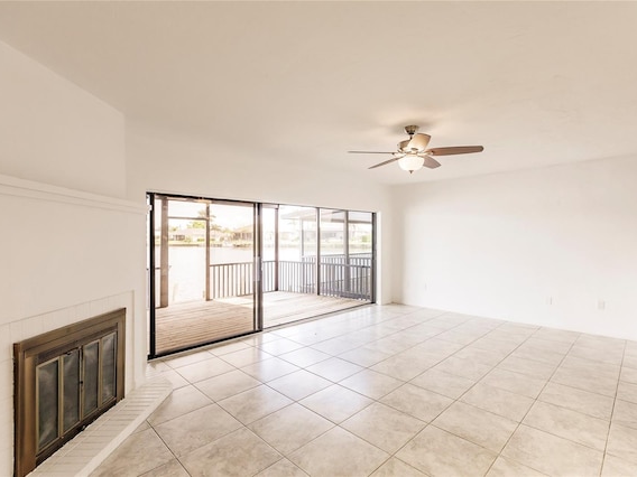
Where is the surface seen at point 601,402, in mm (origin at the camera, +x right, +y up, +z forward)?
(2614, -1514, 2731)

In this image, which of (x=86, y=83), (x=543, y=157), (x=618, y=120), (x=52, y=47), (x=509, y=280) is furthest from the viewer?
(x=509, y=280)

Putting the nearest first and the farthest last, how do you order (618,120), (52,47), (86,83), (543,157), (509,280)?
(52,47) < (86,83) < (618,120) < (543,157) < (509,280)

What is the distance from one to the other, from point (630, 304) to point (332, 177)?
16.4 feet

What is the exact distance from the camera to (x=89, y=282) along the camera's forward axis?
102 inches

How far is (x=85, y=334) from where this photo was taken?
252 centimetres

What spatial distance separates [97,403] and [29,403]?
653 mm

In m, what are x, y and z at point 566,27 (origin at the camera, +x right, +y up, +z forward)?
(1.42, 1.21, 1.70)

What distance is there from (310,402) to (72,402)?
5.98 ft

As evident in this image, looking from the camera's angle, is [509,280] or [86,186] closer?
[86,186]

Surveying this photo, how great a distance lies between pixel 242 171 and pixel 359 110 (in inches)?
86.5

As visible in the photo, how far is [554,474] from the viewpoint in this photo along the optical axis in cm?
192

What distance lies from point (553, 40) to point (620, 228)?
13.6ft

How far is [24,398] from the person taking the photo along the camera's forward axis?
6.53 feet

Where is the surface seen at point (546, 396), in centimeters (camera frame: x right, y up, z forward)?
(218, -152, 286)

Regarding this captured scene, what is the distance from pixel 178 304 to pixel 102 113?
9.92ft

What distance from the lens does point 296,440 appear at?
2354 millimetres

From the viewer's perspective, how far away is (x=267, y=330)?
5.10 metres

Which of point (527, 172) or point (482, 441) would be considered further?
point (527, 172)

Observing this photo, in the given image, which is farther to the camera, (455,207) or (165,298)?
(455,207)

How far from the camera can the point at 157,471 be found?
2065 mm

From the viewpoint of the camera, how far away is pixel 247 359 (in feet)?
12.9

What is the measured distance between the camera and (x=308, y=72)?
227 centimetres
